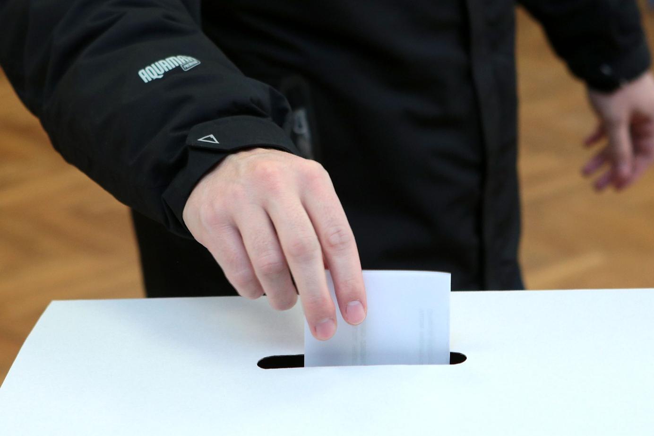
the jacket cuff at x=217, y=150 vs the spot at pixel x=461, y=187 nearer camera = the jacket cuff at x=217, y=150
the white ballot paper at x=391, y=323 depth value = 105.3 cm
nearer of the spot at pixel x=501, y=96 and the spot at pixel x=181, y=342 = the spot at pixel x=181, y=342
